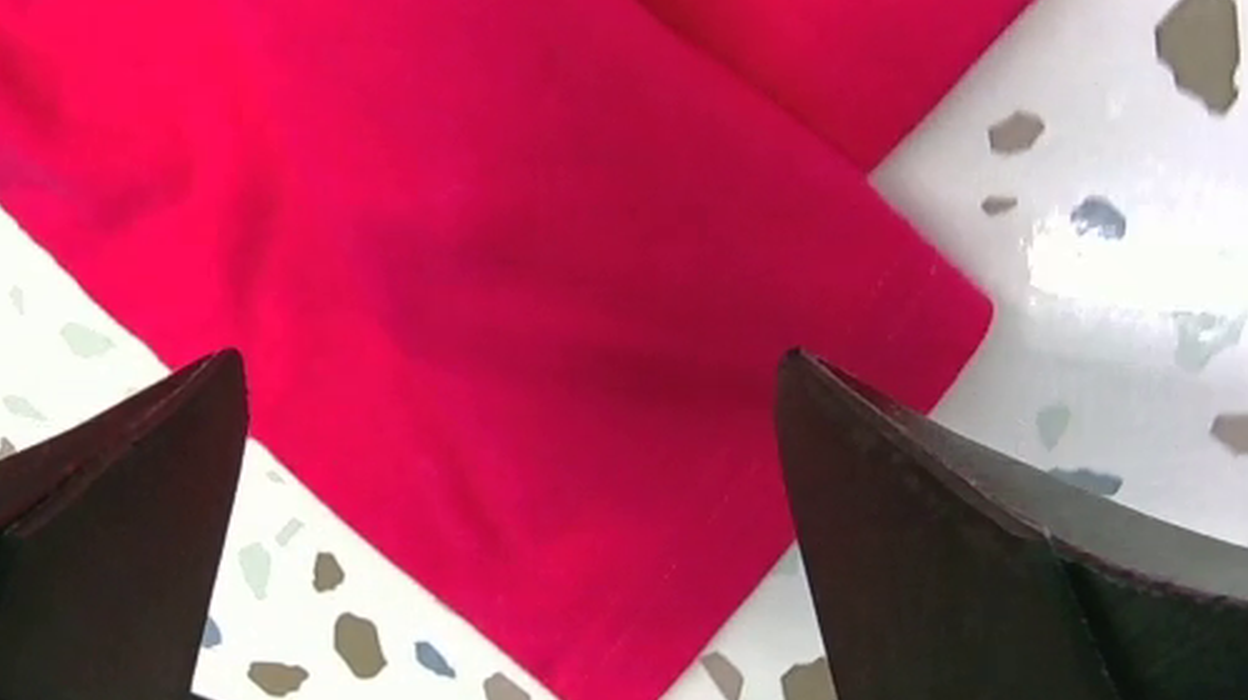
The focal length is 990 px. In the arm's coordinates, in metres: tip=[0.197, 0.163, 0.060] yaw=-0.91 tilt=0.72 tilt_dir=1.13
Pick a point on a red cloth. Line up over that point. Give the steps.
Red cloth: at (438, 26)
Where the gripper would land: (591, 306)
Gap right in the picture ≈ -0.022 m
Gap up in the picture ≈ 0.051 m
Picture right, in the arm's axes = (cos(yaw), sin(yaw)) = (cos(-0.91), sin(-0.91)) = (0.614, -0.790)
Picture up, in the arm's axes = (-sin(yaw), cos(yaw)) = (0.790, 0.614)
Move = gap right × picture right + gap up × picture up = -0.022 × (0.614, -0.790) + 0.051 × (0.790, 0.614) = (0.027, 0.049) m
New position = tip + move = (0.197, 0.163) + (0.027, 0.049) = (0.224, 0.212) m
Distance to move = √(0.027² + 0.049²) = 0.056 m
Lined up already (within 0.02 m)? 0.056 ≥ 0.02, so no
